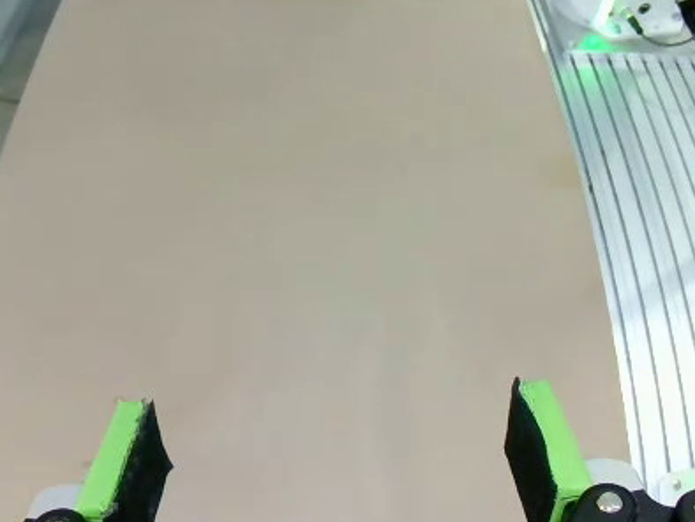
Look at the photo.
(1) I'd like to know which is nearer the camera: the surface at [683, 507] or the surface at [669, 275].
Solution: the surface at [683, 507]
(2) Depth estimate for the surface at [600, 350], please. I need it in mm.
Solution: 511 millimetres
(3) What depth would a depth sensor at the camera report for the surface at [694, 73] in mm?
Solution: 860 millimetres
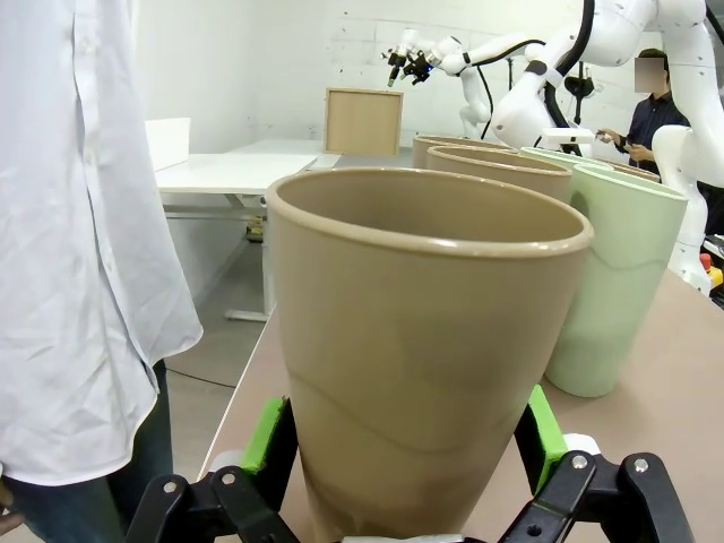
(4) I'd like to know which is nearer the camera: the surface at [690, 267] or the surface at [690, 339].
Solution: the surface at [690, 339]
(5) Depth estimate for the surface at [507, 411], please. I need it in mm.
Solution: 83 millimetres
(6) What depth would a depth sensor at the camera report for the surface at [89, 522] in mm?
Solution: 333 millimetres
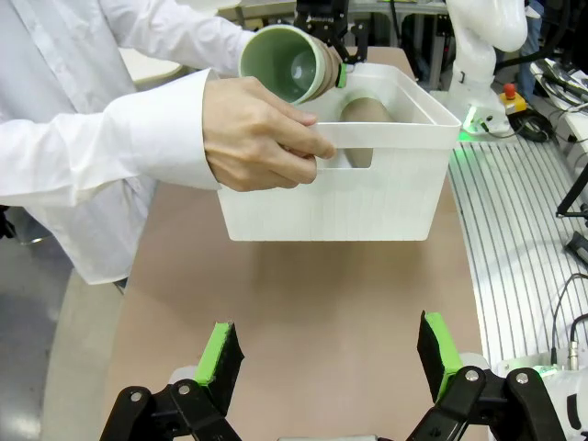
(7) I'd like to know which is nearer the camera: the surface at [459, 141] or the surface at [390, 227].
Solution: the surface at [390, 227]
(8) Depth estimate for the surface at [344, 332], please. I need it in mm.
Solution: 470 millimetres
(9) What depth would a depth sensor at the camera report for the surface at [418, 288] in mm?
Solution: 494 millimetres
